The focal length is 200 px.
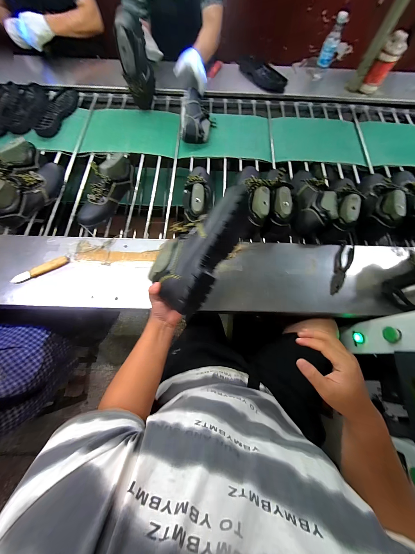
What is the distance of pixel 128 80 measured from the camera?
850 mm

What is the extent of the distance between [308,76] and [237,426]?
1.672m

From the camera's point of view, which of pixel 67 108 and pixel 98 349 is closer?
pixel 67 108

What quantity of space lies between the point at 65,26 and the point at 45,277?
1.391 metres

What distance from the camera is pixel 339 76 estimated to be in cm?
111.0

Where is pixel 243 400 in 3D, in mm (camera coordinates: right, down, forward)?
(67, 230, 376)

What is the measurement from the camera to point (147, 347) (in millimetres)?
446

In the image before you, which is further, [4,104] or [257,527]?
[4,104]

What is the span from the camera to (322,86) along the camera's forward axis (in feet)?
3.807

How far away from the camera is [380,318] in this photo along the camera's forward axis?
1.951 ft

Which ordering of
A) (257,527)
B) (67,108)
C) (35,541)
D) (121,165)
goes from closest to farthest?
(35,541)
(257,527)
(121,165)
(67,108)

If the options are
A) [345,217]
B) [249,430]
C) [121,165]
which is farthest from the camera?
[121,165]

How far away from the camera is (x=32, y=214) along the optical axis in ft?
2.555

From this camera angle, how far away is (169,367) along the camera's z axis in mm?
581

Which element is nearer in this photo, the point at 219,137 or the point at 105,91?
the point at 219,137

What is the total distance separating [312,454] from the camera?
0.273 metres

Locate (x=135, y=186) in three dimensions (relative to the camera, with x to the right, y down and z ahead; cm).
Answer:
(-29.7, -37.5, 85.4)

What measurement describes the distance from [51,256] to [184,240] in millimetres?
532

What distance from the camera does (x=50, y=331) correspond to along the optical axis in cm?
79.4

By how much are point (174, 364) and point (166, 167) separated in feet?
2.618

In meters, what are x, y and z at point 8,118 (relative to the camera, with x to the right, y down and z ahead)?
(-0.928, -0.736, 0.964)

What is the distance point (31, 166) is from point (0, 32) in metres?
1.224

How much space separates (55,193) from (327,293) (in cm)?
106.6
